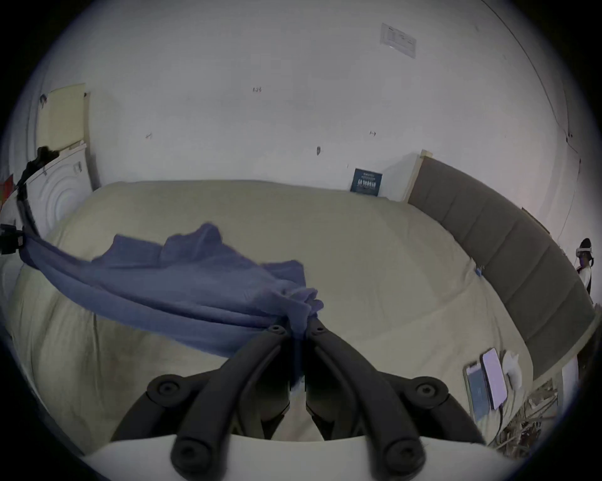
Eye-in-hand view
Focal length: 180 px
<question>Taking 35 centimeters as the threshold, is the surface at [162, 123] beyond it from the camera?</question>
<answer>Yep</answer>
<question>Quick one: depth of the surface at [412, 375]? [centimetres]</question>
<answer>Roughly 20.5 centimeters</answer>
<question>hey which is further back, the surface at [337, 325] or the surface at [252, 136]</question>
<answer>The surface at [252, 136]</answer>
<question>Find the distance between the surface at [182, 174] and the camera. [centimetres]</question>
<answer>Roughly 86.6 centimeters</answer>
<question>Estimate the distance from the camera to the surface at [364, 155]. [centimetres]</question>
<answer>Roughly 87.6 centimeters</answer>
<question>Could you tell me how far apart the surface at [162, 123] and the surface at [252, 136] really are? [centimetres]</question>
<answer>Roughly 56.8 centimeters</answer>
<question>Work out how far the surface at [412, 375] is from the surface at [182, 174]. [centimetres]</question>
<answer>Roughly 128.4 centimeters</answer>
